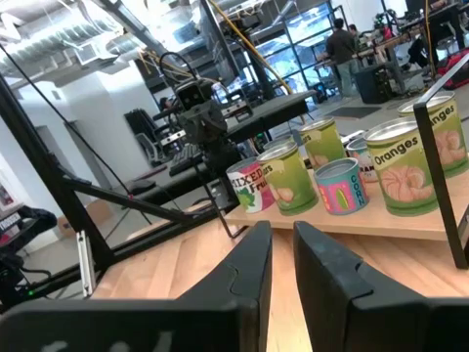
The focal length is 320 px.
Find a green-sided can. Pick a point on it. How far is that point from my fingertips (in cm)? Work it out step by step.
Where the fingertips would meet: pixel (286, 232), depth ≈ 10.9 cm
Green-sided can: pixel (319, 132), depth ≈ 55.3 cm
Ahead = object depth - fingertip depth = 55.3 - 10.9 = 44.4 cm
Right of the fingertips ≈ 10.2 cm
Down from the fingertips ≈ -9.8 cm
Distance = √(ahead² + right² + down²) = √(44.4² + 10.2² + (-9.8)²) = 46.6 cm
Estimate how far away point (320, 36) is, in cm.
496.3
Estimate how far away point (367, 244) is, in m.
0.428
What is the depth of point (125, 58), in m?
5.289
